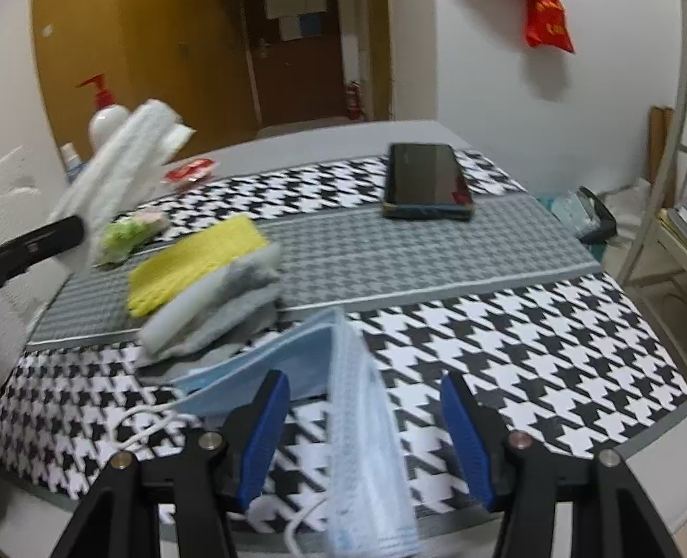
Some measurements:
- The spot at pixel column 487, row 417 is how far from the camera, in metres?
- 0.080 metres
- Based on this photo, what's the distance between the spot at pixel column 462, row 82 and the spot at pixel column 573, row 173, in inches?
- 30.9 inches
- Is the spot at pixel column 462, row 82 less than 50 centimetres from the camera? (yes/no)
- no
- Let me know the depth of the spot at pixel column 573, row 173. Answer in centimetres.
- 129.8 centimetres
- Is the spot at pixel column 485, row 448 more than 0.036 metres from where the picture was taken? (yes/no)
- yes
